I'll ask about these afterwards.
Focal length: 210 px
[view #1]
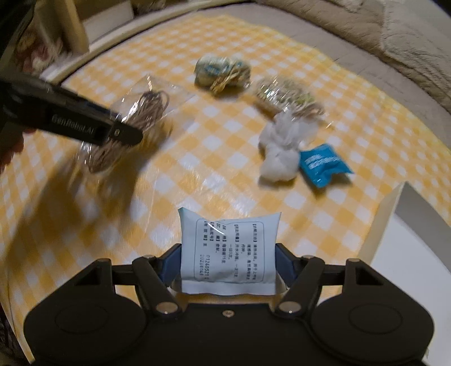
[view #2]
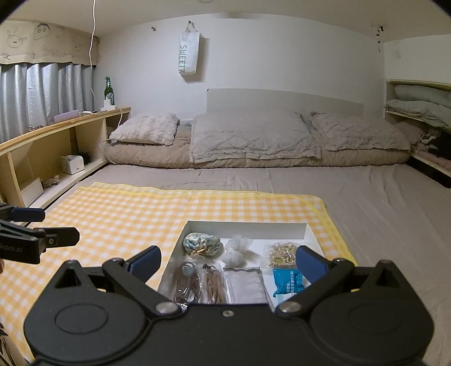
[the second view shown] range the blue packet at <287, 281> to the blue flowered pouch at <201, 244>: 19.9cm.
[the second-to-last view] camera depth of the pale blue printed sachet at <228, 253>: 12.3cm.
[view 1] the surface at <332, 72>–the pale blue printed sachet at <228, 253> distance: 41.2cm.
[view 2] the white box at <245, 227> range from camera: 52.8cm.
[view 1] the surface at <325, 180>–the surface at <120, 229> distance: 21.9cm.
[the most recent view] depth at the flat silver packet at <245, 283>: 37.4cm.
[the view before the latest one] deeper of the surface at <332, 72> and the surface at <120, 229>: The surface at <332, 72>.
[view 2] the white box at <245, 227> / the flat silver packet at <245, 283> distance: 17.7cm.
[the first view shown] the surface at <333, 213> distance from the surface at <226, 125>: 16.7cm.
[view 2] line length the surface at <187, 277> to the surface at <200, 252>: 6.6cm.
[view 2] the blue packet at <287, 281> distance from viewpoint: 37.2cm.
